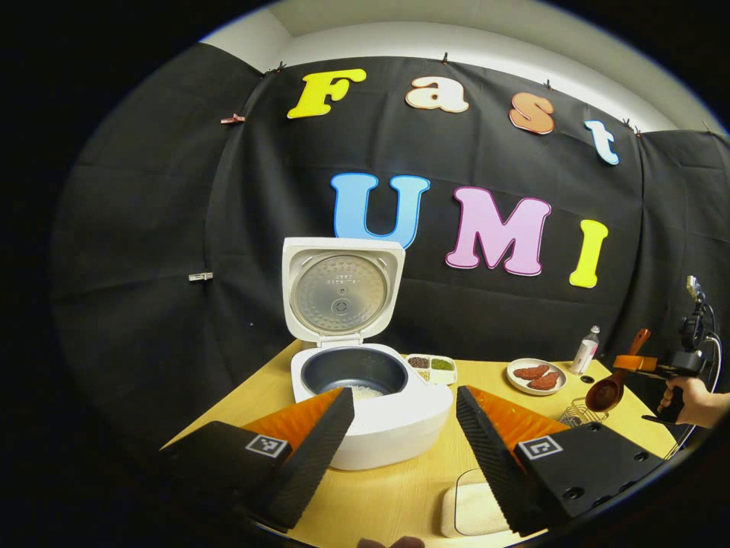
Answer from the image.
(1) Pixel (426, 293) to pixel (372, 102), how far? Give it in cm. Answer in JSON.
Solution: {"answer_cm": 82}
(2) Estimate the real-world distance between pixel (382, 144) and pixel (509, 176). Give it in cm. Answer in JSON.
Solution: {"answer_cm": 44}
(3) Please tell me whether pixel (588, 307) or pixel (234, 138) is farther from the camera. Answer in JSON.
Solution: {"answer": "pixel (234, 138)"}
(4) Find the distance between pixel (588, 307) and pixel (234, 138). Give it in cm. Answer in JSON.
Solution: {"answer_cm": 166}
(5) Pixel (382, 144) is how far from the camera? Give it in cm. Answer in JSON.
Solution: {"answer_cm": 72}
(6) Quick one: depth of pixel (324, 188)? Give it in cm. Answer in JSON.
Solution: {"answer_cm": 77}
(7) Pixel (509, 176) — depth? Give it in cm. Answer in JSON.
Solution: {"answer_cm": 65}
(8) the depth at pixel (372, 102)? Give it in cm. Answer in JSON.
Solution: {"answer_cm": 69}
